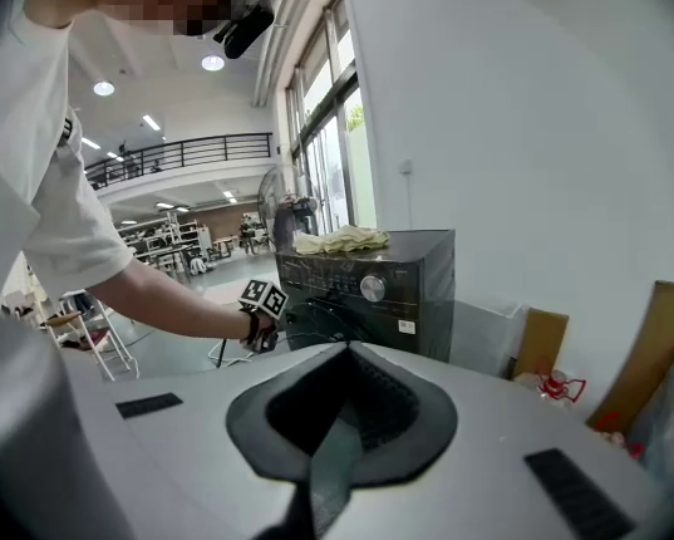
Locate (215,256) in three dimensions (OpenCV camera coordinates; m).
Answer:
(-3.742, -0.336, 5.350)

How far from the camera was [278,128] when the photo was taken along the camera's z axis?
3826mm

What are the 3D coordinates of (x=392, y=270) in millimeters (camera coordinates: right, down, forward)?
(122, 3, 411)

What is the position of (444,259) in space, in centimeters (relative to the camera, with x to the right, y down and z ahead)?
(35.3, -3.0, 56.9)

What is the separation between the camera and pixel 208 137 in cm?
377.1

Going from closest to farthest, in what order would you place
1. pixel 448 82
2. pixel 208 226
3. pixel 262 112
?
1. pixel 448 82
2. pixel 262 112
3. pixel 208 226

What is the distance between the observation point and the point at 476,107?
0.573 m

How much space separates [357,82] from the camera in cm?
156.6

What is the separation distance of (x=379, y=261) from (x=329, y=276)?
173 millimetres

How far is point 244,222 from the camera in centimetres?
547.2

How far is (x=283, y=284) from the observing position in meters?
0.779

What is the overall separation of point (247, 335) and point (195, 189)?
20.111 feet

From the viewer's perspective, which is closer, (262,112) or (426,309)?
(426,309)

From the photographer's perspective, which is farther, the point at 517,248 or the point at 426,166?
the point at 426,166

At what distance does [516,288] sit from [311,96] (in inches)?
158.10

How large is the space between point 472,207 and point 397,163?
62.5 cm

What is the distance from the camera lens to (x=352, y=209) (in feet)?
7.802

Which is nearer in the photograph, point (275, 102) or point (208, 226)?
point (275, 102)

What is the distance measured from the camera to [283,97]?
3541mm

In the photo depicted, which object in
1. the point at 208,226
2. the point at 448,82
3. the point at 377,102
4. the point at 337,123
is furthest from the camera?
the point at 208,226

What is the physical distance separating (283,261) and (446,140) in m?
1.038

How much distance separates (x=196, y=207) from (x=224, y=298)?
4.364 metres

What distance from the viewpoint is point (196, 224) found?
16.618 ft
